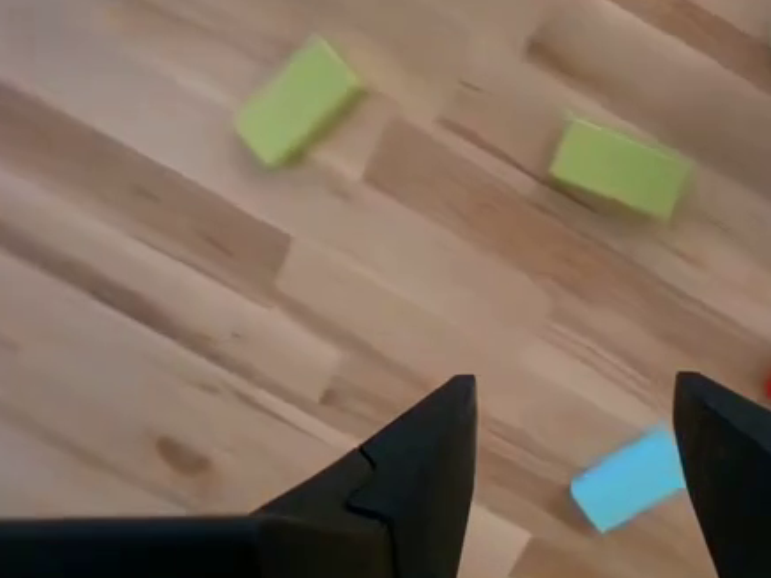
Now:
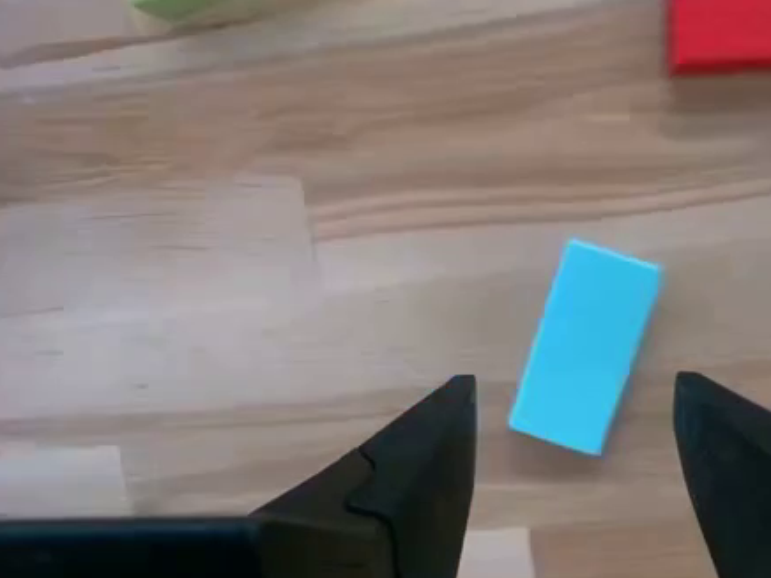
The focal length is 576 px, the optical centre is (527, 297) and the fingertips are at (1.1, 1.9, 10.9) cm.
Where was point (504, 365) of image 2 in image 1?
[585, 458]
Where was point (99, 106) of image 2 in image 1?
[476, 184]
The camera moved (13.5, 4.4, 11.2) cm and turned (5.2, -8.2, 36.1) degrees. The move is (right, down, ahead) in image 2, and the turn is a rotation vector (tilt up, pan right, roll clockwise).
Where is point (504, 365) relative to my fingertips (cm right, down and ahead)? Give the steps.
Match in image 1: (585, 458)
Lens distortion: small
Without the rotation = (585, 458) rotated by (-5.2, 8.2, -36.1) degrees = (774, 423)
Disparity in x = 774 - 504 = 270 px
Pixels from centre = 774 - 527 = 247 px
Depth = (focal length * move right - pixels from centre * move ahead) / disparity = (576 * 13.5 - 247 * 11.2) / 270 = (7776 - 2766.4) / 270 = 5009.6 / 270 = 18.6 cm
Right of the camera = (x - centre x) * depth / focal length = (504 - 527) * 18.6 / 576 = -0.7 cm
Down from the camera = (y - centre y) * depth / focal length = (365 - 297) * 18.6 / 576 = 2.2 cm
Offset = (right, down, depth) - fingertips = (-0.7, 2.2, 18.6) - (1.1, 1.9, 10.9) = (-1.8, 0.3, 7.7) cm
If I closed now, would that point be between the fingertips? no
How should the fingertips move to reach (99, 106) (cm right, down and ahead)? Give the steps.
Match in image 1: (476, 184)
Lens distortion: small
Without the rotation = (476, 184) rotated by (-5.2, 8.2, -36.1) degrees = (514, 261)
Disparity in x = 514 - 99 = 415 px
Pixels from centre = 514 - 527 = -13 px
Depth = (focal length * move right - pixels from centre * move ahead) / disparity = (576 * 13.5 - (-13) * 11.2) / 415 = (7776 - (-145.6)) / 415 = 7921.6 / 415 = 19.1 cm
Right of the camera ≈ -14.4 cm
Down from the camera ≈ -6.4 cm
Offset = (right, down, depth) - fingertips = (-14.4, -6.4, 19.1) - (1.1, 1.9, 10.9) = (-15.5, -8.3, 8.2) cm
If I closed now, would that point be between the fingertips? no
